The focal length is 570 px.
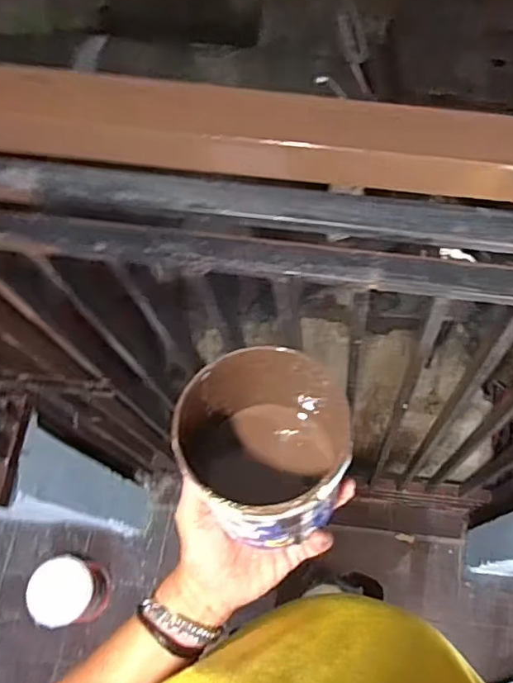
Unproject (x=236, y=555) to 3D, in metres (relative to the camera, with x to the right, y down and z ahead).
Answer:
(-0.014, 0.169, 0.444)

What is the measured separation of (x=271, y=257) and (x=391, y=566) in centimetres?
156.6

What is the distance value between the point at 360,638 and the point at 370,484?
4.237ft

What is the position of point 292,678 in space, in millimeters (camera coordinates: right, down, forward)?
(22, 201, 326)

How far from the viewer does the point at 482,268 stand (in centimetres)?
54.3

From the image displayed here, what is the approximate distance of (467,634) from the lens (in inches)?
73.19

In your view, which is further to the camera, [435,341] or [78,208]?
[435,341]

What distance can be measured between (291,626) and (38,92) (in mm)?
427

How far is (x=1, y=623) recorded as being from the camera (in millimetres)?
1801

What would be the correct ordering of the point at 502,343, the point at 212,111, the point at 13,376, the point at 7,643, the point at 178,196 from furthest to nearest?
the point at 7,643 → the point at 13,376 → the point at 502,343 → the point at 178,196 → the point at 212,111

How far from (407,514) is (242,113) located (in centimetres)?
165.2

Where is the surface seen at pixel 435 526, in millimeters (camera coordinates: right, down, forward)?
(606, 626, 1817)

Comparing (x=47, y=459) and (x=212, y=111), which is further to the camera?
(x=47, y=459)

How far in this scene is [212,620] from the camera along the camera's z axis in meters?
0.44

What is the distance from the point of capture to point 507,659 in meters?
1.73

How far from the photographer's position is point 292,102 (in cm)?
44.1

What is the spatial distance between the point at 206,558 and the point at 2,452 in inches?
33.10

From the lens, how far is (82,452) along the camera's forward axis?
4.596 ft

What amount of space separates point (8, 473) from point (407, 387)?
52.79 inches

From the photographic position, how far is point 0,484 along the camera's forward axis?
3.752 ft

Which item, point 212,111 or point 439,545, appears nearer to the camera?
point 212,111

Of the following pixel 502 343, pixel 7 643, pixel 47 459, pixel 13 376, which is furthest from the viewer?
pixel 7 643

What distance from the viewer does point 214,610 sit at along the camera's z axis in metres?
0.44
